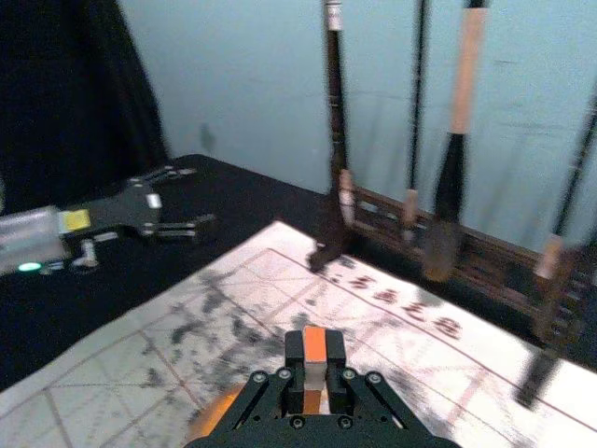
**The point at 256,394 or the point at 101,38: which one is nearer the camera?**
The point at 256,394

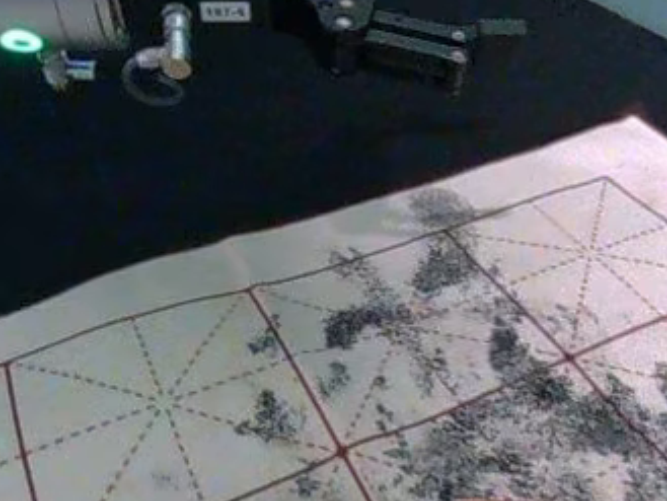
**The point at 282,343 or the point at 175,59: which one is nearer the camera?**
The point at 175,59

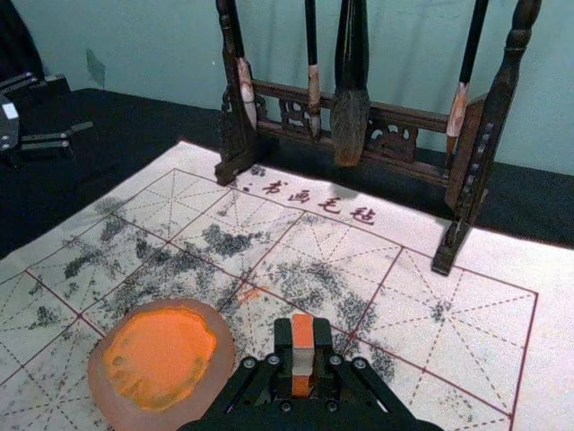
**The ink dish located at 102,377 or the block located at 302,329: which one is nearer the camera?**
The block

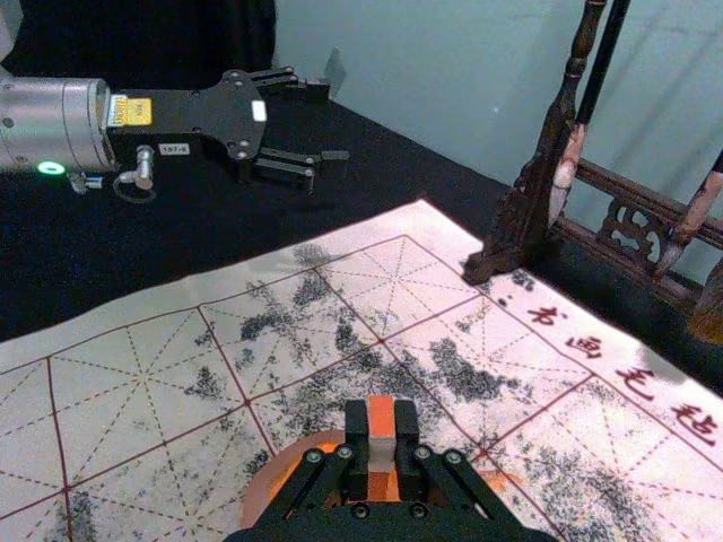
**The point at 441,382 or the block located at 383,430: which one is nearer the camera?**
The block located at 383,430

